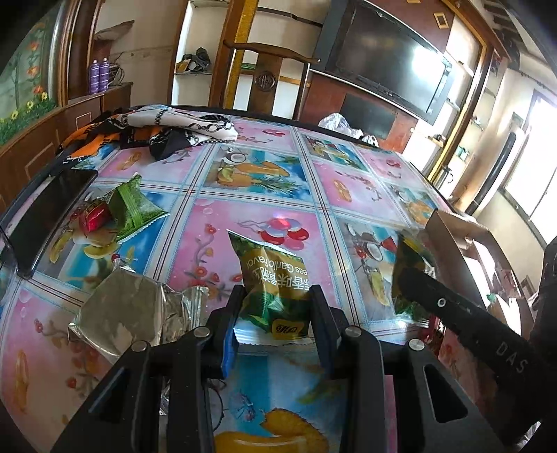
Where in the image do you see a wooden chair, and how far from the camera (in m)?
(264, 76), 0.799 m

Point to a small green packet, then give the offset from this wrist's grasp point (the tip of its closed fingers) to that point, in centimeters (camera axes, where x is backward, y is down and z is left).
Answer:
(135,205), offset (-1.5, -5.8, 11.5)

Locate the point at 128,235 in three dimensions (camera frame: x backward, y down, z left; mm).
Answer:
(-141, 1, 118)

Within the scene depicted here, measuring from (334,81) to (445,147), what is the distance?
1450 millimetres

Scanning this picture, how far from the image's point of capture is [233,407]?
0.295 feet

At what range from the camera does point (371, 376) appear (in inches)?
2.06

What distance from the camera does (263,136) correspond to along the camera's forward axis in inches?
14.61

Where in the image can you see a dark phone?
(45, 216)

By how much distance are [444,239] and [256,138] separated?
351 mm

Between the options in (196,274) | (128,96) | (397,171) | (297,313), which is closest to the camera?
(297,313)

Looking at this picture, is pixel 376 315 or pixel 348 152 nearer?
pixel 376 315

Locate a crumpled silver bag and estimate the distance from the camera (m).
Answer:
(118,313), 0.086 m

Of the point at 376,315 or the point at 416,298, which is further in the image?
the point at 376,315

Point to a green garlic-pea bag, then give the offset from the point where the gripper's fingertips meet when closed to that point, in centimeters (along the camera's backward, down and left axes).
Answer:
(268, 268), offset (2.6, -1.8, 0.4)

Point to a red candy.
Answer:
[92,216]

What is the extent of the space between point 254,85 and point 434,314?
1051mm

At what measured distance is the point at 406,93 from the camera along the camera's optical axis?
1.172m

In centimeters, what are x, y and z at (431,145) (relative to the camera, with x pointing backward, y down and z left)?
(-165.5, -92.7, -159.4)

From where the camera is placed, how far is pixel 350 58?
38.65 inches

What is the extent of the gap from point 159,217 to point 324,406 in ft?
0.612

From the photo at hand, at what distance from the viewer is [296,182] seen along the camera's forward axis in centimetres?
27.2

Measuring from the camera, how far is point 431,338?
0.134m

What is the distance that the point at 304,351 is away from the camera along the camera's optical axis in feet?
0.410
